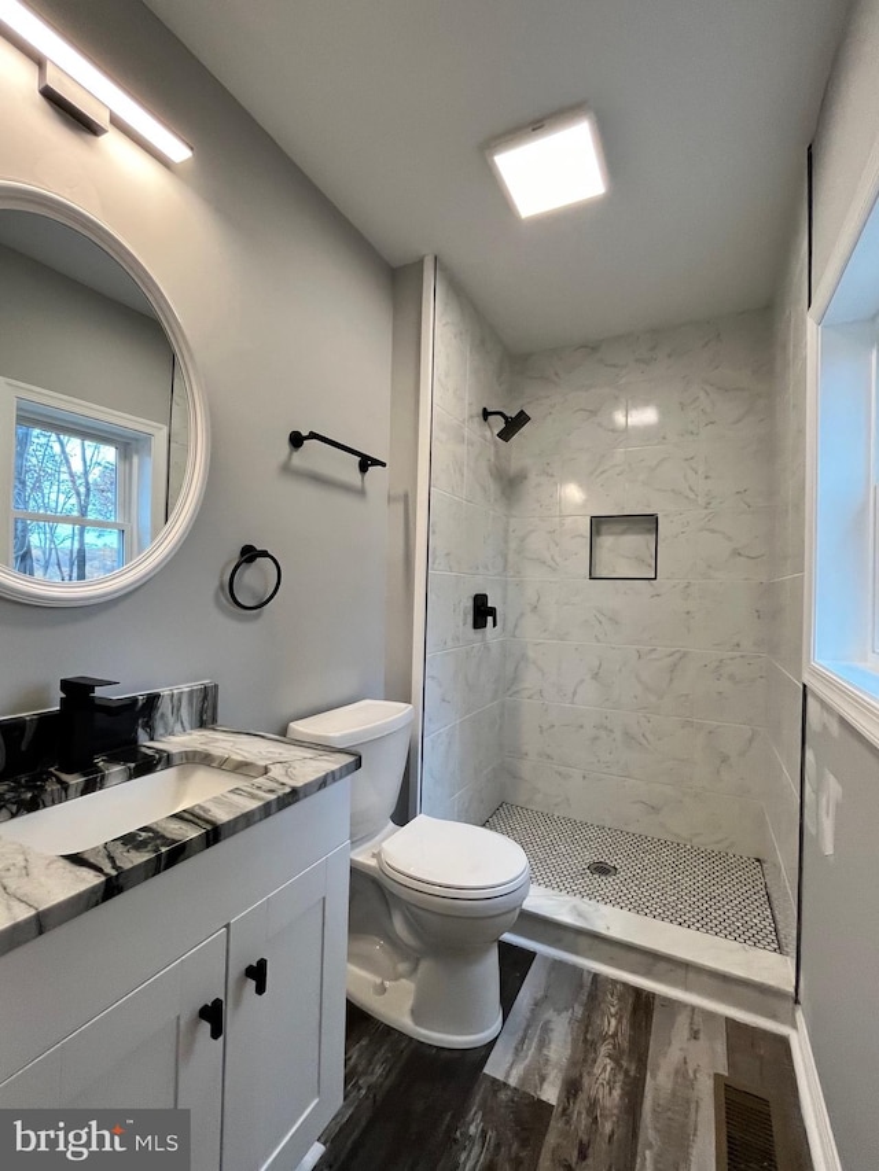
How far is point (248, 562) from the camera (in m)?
1.40
